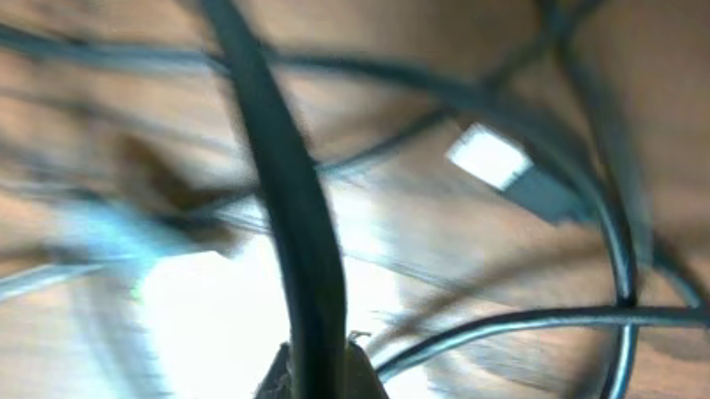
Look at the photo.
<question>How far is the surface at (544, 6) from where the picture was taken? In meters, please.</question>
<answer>0.133 metres.</answer>
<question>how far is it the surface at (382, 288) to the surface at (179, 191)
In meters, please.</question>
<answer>0.061 metres.</answer>
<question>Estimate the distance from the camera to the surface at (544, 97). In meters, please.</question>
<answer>0.138 metres.</answer>
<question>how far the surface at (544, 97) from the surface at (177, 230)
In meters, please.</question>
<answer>0.101 metres.</answer>
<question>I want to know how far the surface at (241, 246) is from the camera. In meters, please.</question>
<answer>0.156 metres.</answer>
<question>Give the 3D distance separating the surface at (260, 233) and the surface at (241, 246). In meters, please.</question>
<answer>0.007 metres.</answer>
